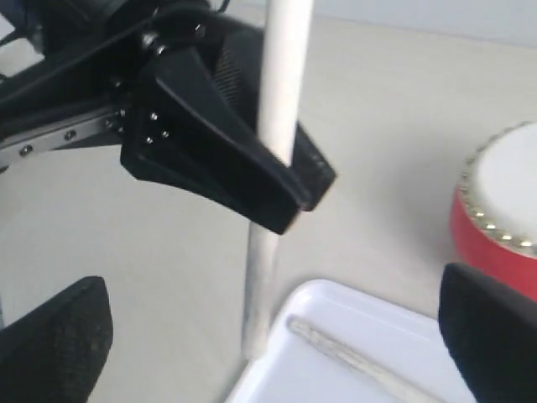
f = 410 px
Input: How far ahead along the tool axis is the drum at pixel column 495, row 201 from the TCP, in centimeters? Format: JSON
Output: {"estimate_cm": 14.9}
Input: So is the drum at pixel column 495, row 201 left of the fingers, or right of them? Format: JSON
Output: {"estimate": "right"}
